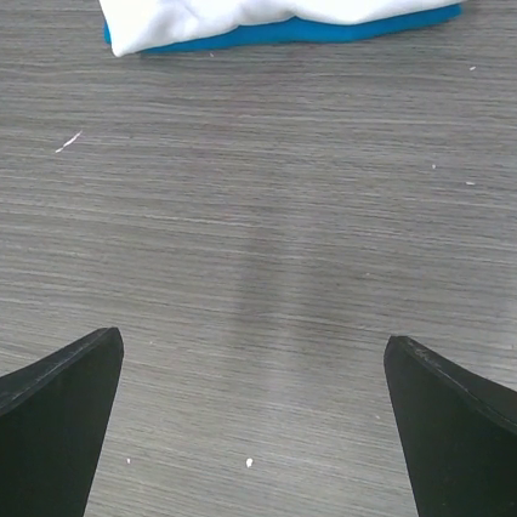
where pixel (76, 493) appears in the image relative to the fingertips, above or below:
Below.
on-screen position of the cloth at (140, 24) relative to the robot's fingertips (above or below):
Above.
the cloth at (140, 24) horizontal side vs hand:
Left.
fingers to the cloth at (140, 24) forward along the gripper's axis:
192mm.
